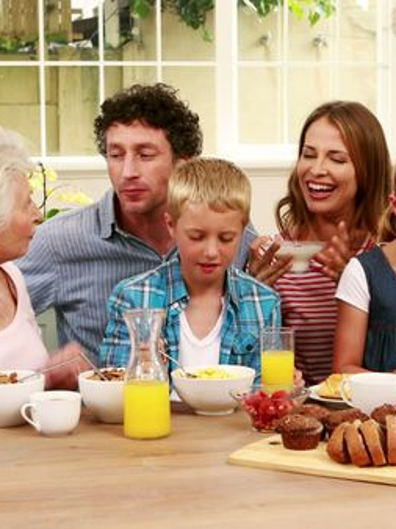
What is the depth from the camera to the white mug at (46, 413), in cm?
206.1
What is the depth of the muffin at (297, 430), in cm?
193.4
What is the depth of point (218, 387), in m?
2.199
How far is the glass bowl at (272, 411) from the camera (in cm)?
208.0
